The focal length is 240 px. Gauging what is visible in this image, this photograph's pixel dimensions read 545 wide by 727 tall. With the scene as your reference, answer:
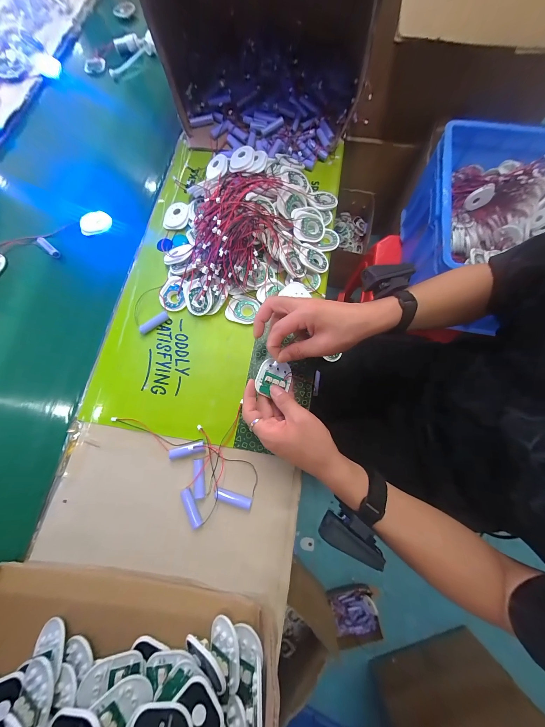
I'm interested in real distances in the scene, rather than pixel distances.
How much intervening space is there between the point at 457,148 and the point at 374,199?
62.1 cm

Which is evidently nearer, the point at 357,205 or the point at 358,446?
the point at 358,446

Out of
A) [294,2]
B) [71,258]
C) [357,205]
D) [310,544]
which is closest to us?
[294,2]

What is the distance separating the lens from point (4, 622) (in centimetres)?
28.4

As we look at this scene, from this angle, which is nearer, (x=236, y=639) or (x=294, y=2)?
(x=236, y=639)

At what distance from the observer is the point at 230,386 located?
1.231 ft

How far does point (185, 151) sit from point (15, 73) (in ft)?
1.97

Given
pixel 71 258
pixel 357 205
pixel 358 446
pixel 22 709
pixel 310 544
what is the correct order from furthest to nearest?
pixel 357 205 → pixel 310 544 → pixel 71 258 → pixel 358 446 → pixel 22 709

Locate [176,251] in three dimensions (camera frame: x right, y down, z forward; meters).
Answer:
(-0.170, -0.197, 0.429)

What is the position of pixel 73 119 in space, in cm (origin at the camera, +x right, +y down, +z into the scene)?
(-55.6, -68.0, 67.9)

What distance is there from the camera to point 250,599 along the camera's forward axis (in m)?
0.30

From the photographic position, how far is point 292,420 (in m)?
0.29

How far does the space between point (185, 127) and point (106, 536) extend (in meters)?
0.76

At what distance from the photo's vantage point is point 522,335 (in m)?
0.31

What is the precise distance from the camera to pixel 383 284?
32.6cm

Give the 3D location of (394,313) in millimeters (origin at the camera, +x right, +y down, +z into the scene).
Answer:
(156, -64, 312)

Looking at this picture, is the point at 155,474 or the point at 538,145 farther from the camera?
the point at 538,145

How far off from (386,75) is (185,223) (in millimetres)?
935

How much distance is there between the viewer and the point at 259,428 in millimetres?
298

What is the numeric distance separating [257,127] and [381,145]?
0.72m

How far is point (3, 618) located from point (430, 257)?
901 mm

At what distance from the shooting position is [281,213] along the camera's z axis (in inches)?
16.86

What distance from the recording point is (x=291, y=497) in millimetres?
337
